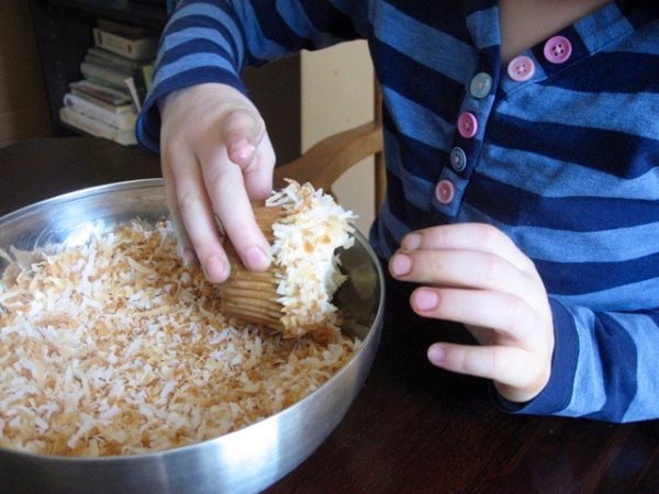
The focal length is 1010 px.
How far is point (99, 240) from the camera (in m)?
0.55
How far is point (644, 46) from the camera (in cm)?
49.2
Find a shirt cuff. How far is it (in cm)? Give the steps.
Location: (558, 370)
Opposite edges: (534, 414), (573, 320)
Span in the image = sqrt((573 - 534)^2 + (414 - 320)^2) = 102 px
Real span ≈ 4.7 cm
Distance = focal length * real span / span in the image = 1010 * 4.7 / 102 = 46.5 cm
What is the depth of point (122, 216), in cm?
56.3
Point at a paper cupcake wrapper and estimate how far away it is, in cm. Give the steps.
Location: (253, 283)
Opposite edges: (249, 322), (261, 205)
Span in the image = sqrt((261 - 249)^2 + (322 - 205)^2) = 118 px
Real span ≈ 5.5 cm
Distance = focal length * real span / span in the image = 1010 * 5.5 / 118 = 47.1 cm
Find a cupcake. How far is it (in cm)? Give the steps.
Location: (293, 265)
Opposite edges: (270, 327), (321, 189)
Span in the image = sqrt((321 - 270)^2 + (327 - 189)^2) = 147 px
Real span ≈ 7.0 cm
Distance = focal length * real span / span in the image = 1010 * 7.0 / 147 = 48.1 cm
